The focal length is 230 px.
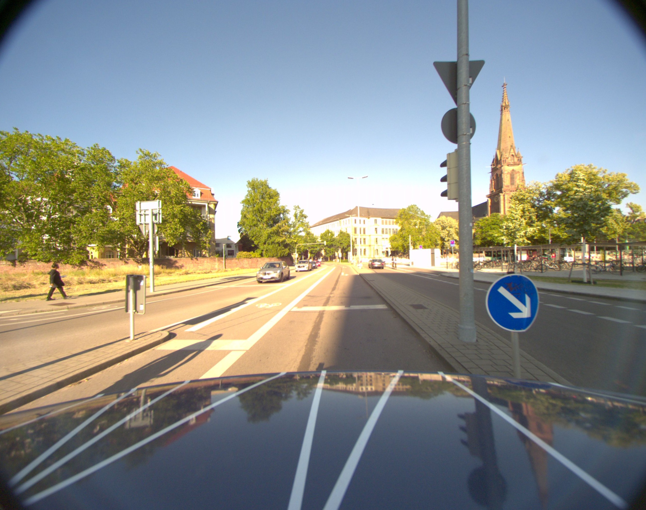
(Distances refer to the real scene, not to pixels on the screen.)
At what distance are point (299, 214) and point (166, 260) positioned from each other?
101 feet

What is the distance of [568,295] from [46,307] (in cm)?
2099

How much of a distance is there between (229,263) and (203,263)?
14.1 ft

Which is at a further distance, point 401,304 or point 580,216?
point 580,216

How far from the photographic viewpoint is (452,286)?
12.5 m

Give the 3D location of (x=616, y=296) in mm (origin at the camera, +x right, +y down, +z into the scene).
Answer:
(11067, 1479, 8598)

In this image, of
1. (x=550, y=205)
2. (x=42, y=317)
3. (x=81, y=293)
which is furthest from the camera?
(x=550, y=205)

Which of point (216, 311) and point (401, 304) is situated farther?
point (216, 311)

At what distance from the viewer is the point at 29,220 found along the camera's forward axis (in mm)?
31023

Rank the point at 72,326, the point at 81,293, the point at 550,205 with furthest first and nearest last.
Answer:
the point at 550,205 → the point at 81,293 → the point at 72,326

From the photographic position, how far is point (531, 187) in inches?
2215

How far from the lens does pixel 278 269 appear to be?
17346 millimetres

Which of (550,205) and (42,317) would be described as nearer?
(42,317)

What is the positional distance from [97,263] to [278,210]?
33.6 meters

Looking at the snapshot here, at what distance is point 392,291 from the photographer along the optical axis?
10022 mm

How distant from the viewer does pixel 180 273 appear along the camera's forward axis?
973 inches

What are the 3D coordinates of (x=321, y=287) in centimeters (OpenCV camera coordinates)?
(-16, 172, 1289)

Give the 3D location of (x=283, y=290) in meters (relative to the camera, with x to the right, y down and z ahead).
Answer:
(-2.32, 1.89, 12.96)

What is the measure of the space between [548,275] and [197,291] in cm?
2716

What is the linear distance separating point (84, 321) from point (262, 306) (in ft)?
18.4

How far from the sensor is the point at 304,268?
31568 mm

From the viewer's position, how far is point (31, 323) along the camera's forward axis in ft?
24.0

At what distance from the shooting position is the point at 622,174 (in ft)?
147
